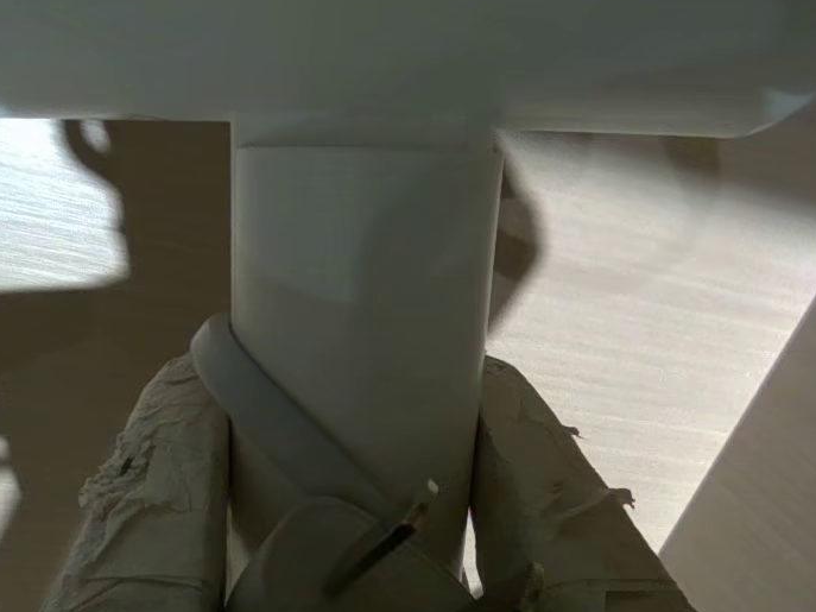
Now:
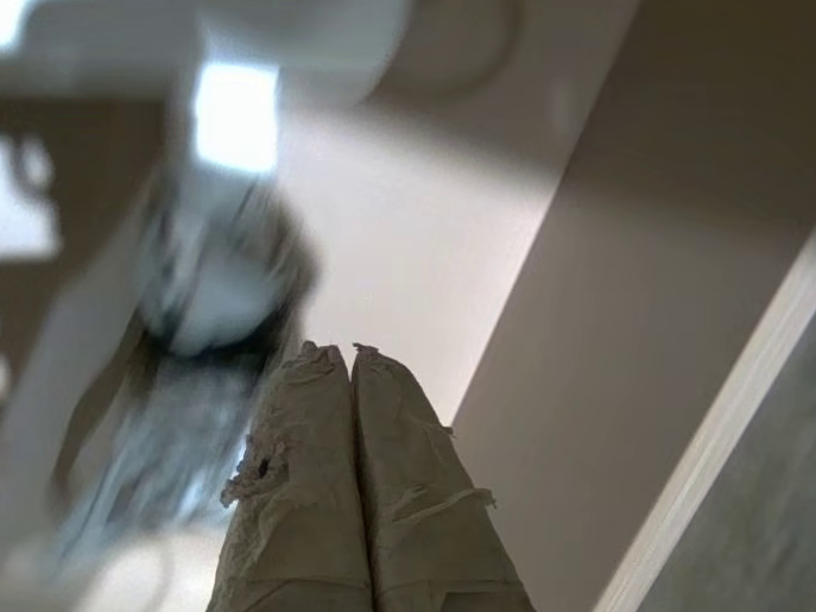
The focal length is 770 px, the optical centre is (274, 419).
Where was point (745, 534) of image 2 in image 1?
out of view
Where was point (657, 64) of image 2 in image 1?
out of view
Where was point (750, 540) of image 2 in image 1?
out of view
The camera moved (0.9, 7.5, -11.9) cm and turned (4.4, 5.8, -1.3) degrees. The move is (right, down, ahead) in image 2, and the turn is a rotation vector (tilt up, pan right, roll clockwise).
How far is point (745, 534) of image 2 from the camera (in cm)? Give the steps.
Same point in image 1: out of view, so can't triangulate
Depth by eye ≈ 32.3 cm
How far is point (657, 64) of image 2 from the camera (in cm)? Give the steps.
Same point in image 1: out of view, so can't triangulate
Depth by eye ≈ 25.0 cm
